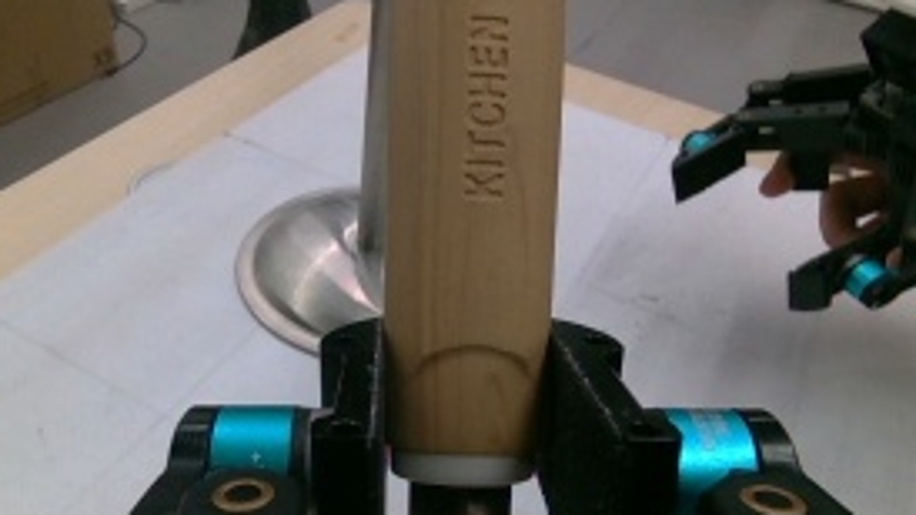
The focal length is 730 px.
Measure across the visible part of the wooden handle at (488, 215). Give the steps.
True span ≈ 2.2 cm
Edges: (390, 214), (553, 216)
Span in the image = sqrt((553 - 390)^2 + (216 - 214)^2) = 163 px
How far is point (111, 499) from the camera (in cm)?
29.4
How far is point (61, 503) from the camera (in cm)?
29.1
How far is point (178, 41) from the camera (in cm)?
186.7
